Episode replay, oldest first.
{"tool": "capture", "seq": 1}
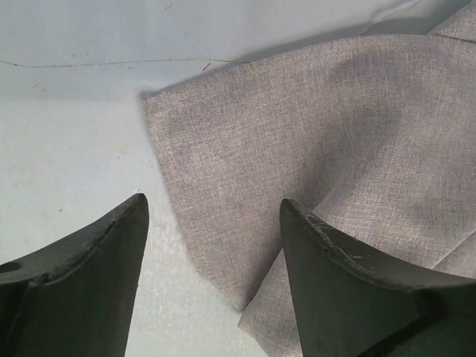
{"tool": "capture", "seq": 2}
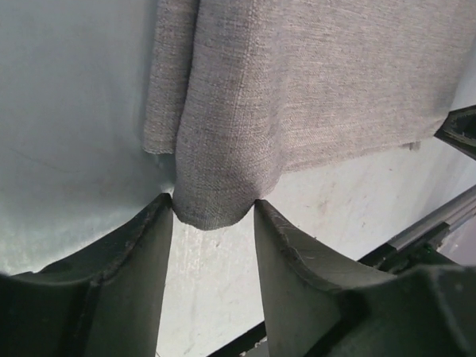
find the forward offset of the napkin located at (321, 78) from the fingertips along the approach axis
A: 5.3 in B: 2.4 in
B
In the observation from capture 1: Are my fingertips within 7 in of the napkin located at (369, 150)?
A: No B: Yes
B
